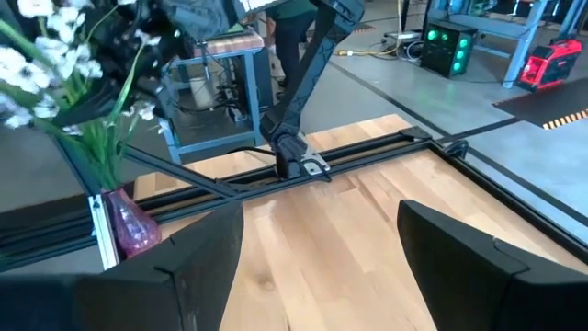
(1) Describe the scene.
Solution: A robot's gripper is over a light wooden table edged with black metal rails, with a black robot arm mounted on the far side. White flowers stand in a purple vase on the left. Behind the table is a workshop area with a grey floor, blue metal stands and a computer with green lights.
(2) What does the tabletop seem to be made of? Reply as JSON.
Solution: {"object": "tabletop", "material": "wood"}
(3) Straight-line distance, the small vase at pixel (131, 223) to pixel (517, 188)? Roughly is fine.
Solution: Going straight from the small vase at pixel (131, 223) to pixel (517, 188) covers 2100 millimeters.
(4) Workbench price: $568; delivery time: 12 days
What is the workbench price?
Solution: The workbench price is $568.
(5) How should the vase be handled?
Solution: Gently, keeping it upright.
